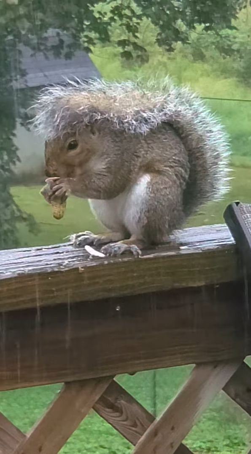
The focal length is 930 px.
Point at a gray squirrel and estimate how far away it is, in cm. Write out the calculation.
Location: (130, 156)
Edge pixels: (35, 117), (223, 193)
Size in pixels = sqrt((223 - 35)^2 + (193 - 117)^2) = 203 px
Real size ≈ 20.0 cm
Depth = focal length * real size / size in pixels = 930 * 20.0 / 203 = 91.6 cm
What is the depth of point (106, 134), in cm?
90.9
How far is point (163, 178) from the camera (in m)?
0.906
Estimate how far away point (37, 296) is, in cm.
78.7
